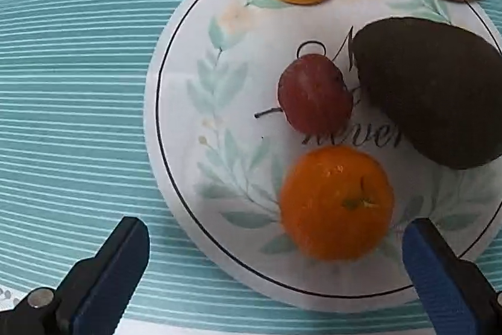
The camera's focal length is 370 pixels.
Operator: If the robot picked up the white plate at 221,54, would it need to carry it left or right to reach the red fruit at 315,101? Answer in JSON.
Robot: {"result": "right"}
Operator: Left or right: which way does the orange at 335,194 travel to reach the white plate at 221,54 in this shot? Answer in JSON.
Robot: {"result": "left"}
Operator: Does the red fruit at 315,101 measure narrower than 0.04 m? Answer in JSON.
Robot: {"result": true}
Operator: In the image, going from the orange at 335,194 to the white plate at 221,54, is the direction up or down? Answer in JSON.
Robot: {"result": "up"}
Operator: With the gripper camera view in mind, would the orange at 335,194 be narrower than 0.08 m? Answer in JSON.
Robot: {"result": true}
